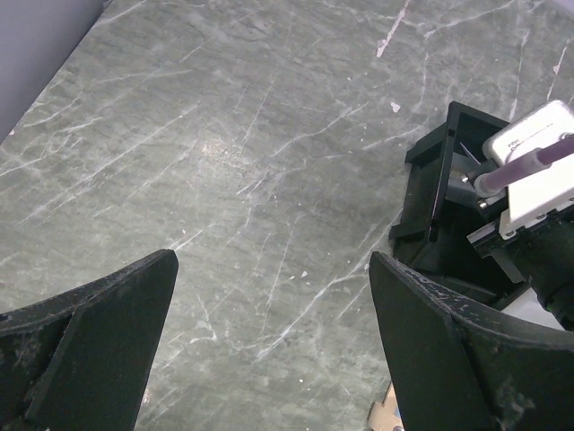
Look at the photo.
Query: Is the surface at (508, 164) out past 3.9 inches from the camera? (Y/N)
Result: Y
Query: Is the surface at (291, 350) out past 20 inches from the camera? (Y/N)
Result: N
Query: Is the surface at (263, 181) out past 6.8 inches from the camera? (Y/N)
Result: Y
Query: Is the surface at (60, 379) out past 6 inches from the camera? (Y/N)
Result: N
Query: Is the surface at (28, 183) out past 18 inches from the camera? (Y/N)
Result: N
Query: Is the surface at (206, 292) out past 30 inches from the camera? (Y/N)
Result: N
